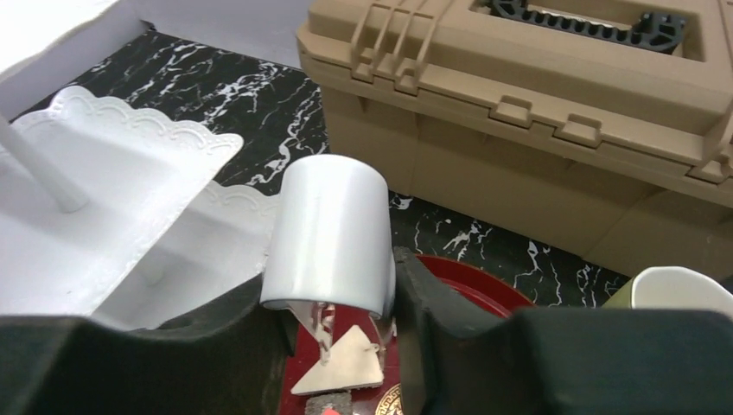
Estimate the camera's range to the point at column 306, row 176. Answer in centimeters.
11.3
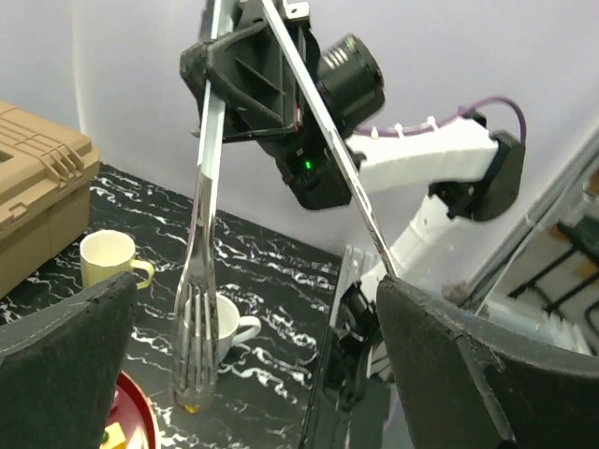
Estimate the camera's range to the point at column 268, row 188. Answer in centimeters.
93.1
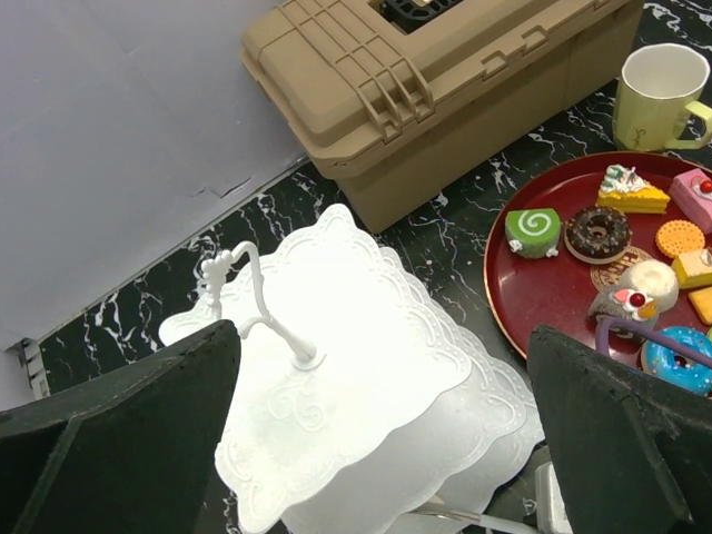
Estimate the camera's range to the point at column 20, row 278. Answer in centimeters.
65.9
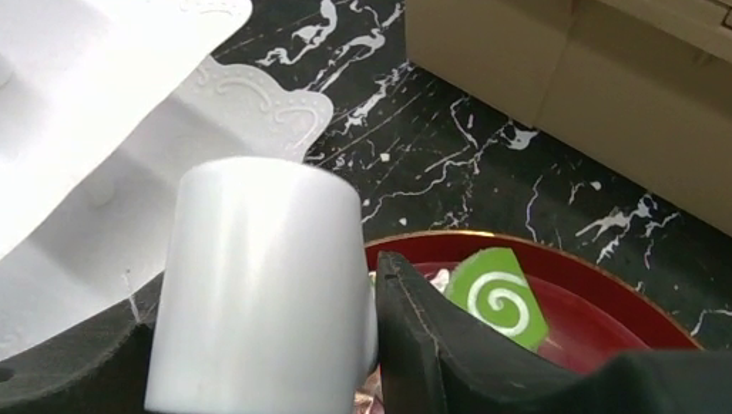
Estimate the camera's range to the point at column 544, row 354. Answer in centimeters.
35.4
